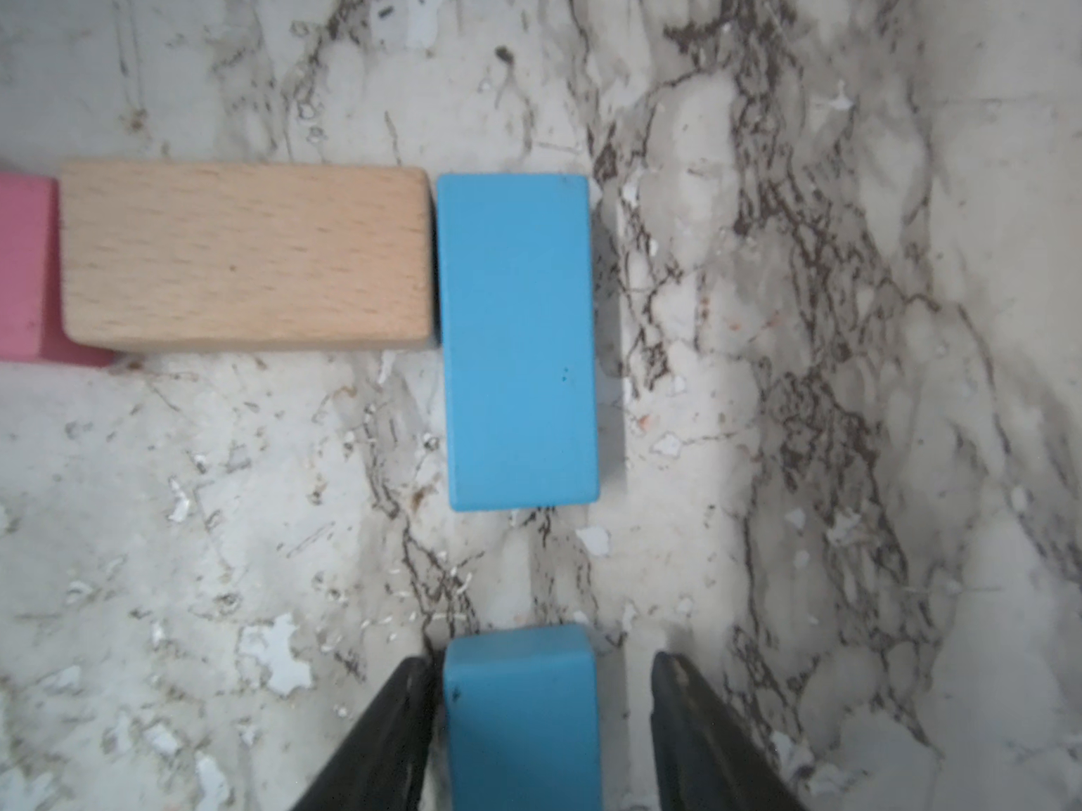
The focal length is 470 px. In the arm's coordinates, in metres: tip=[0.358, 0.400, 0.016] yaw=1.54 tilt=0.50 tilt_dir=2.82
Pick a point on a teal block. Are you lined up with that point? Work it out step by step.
Teal block: at (524, 729)
Spot straight below the gripper: (535, 688)
Offset right in the image ≈ -0.004 m
Offset up in the image ≈ -0.003 m
Image right, in the arm's axes = (cos(yaw), sin(yaw)) = (cos(1.54), sin(1.54)) = (0.031, 1.000)
Image up, in the arm's axes = (-sin(yaw), cos(yaw)) = (-1.000, 0.031)
Move = offset right * image right + offset up * image up = -0.004 * (0.031, 1.000) + (-0.003) * (-1.000, 0.031) = (0.003, -0.004) m
Target = tip + move = (0.358, 0.400) + (0.003, -0.004) = (0.361, 0.396) m
Distance to move = sqrt(0.003^2 + (-0.004)^2) = 0.005 m
Lined up (within 0.02 m)? 0.005 < 0.02, so yes
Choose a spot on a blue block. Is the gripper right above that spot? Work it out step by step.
Blue block: at (517, 339)
Spot straight below the gripper: (535, 688)
Offset right in the image ≈ -0.006 m
Offset up in the image ≈ 0.064 m
Image right, in the arm's axes = (cos(yaw), sin(yaw)) = (cos(1.54), sin(1.54)) = (0.031, 1.000)
Image up, in the arm's axes = (-sin(yaw), cos(yaw)) = (-1.000, 0.031)
Move = offset right * image right + offset up * image up = -0.006 * (0.031, 1.000) + 0.064 * (-1.000, 0.031) = (-0.064, -0.004) m
Target = tip + move = (0.358, 0.400) + (-0.064, -0.004) = (0.294, 0.396) m
Distance to move = sqrt((-0.064)^2 + (-0.004)^2) = 0.064 m
Lined up (within 0.02 m)? 0.064 >= 0.02, so no
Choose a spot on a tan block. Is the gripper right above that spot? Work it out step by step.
Tan block: at (246, 254)
Spot straight below the gripper: (535, 688)
Offset right in the image ≈ -0.052 m
Offset up in the image ≈ 0.076 m
Image right, in the arm's axes = (cos(yaw), sin(yaw)) = (cos(1.54), sin(1.54)) = (0.031, 1.000)
Image up, in the arm's axes = (-sin(yaw), cos(yaw)) = (-1.000, 0.031)
Move = offset right * image right + offset up * image up = -0.052 * (0.031, 1.000) + 0.076 * (-1.000, 0.031) = (-0.078, -0.050) m
Target = tip + move = (0.358, 0.400) + (-0.078, -0.050) = (0.280, 0.350) m
Distance to move = sqrt((-0.078)^2 + (-0.050)^2) = 0.093 m
Lined up (within 0.02 m)? 0.093 >= 0.02, so no
